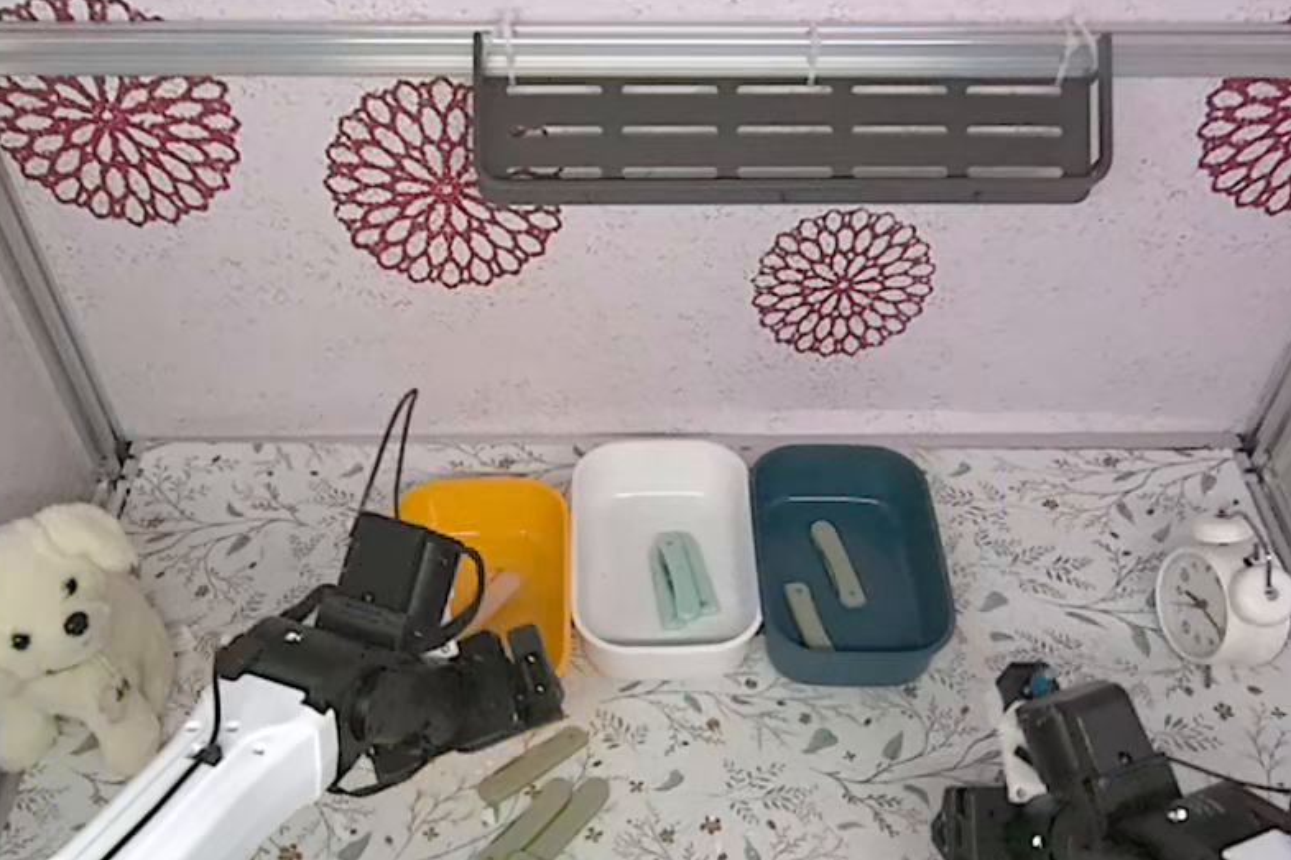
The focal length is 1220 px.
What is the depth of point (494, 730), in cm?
76.3
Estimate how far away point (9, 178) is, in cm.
103.7
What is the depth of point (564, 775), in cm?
100.3
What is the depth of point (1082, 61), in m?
0.939
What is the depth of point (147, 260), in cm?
110.6
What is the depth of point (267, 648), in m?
0.613
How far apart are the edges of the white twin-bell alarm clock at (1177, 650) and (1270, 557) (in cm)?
11.8
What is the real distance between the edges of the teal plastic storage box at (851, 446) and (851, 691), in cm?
23.3
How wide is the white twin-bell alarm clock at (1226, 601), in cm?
11.9
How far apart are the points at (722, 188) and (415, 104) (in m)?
0.265
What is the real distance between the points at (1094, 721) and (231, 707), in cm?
46.0
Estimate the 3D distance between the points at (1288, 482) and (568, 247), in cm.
78.0
